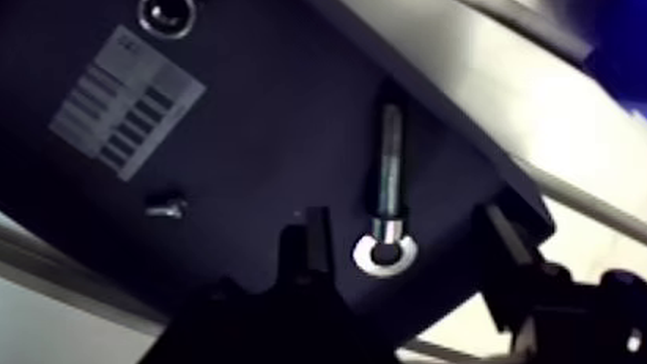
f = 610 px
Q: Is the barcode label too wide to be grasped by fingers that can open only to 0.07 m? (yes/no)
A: no
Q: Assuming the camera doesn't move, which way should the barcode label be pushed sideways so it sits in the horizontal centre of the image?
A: right
